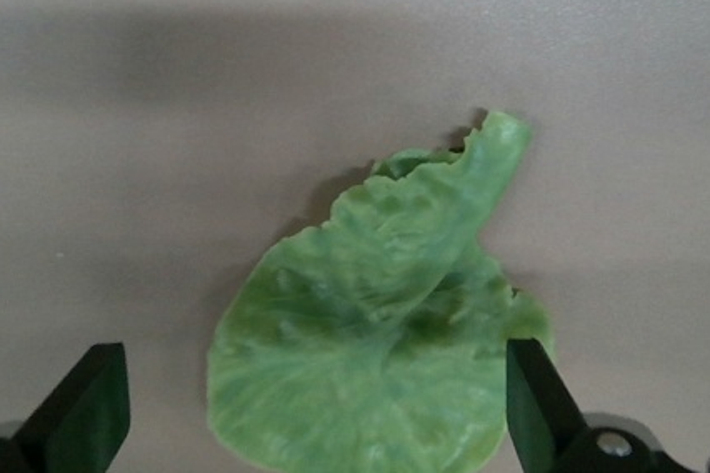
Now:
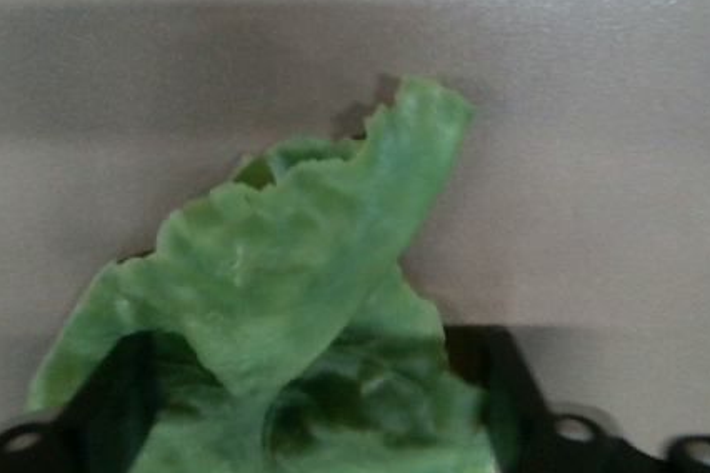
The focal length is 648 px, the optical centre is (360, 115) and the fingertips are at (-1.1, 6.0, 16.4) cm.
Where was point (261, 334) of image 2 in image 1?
[391, 277]
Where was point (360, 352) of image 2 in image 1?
[449, 294]
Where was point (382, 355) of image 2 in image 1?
[466, 297]
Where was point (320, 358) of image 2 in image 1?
[427, 302]
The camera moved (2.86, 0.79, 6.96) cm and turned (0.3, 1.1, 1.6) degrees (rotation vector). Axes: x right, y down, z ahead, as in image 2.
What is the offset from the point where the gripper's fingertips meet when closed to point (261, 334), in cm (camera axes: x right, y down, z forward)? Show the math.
In image 1: (391, 277)
Lens distortion: small
Without the rotation = (391, 277) rotated by (-0.3, -1.1, -1.6) degrees = (383, 280)
Shift in x = 383 - 261 = 122 px
Pixels from centre = 383 - 360 = 23 px
Depth = (focal length * move right - pixels from centre * move ahead) / shift = (648 * 2.86 - 23 * 6.96) / 122 = (1853.28 - 160.08) / 122 = 1693.2 / 122 = 13.9 cm
Right of the camera = (x - centre x) * depth / focal length = (261 - 360) * 13.9 / 648 = -2.1 cm
Down from the camera = (y - centre y) * depth / focal length = (334 - 115) * 13.9 / 648 = 4.7 cm
Offset = (right, down, depth) - fingertips = (-2.1, 4.7, 13.9) - (-1.1, 6.0, 16.4) = (-1.0, -1.3, -2.5) cm
If I closed now, would that point be between the fingertips? maybe
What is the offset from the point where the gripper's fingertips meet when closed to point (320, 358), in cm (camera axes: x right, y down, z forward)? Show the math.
In image 1: (427, 302)
Lens distortion: small
Without the rotation = (427, 302) rotated by (-0.3, -1.1, -1.6) degrees = (420, 304)
Shift in x = 420 - 320 = 100 px
Pixels from centre = 420 - 360 = 60 px
Depth = (focal length * move right - pixels from centre * move ahead) / shift = (648 * 2.86 - 60 * 6.96) / 100 = (1853.28 - 417.6) / 100 = 1435.68 / 100 = 14.4 cm
Right of the camera = (x - centre x) * depth / focal length = (320 - 360) * 14.4 / 648 = -0.9 cm
Down from the camera = (y - centre y) * depth / focal length = (358 - 115) * 14.4 / 648 = 5.4 cm
Offset = (right, down, depth) - fingertips = (-0.9, 5.4, 14.4) - (-1.1, 6.0, 16.4) = (0.2, -0.6, -2.0) cm
If I closed now, would that point be between the fingertips? yes
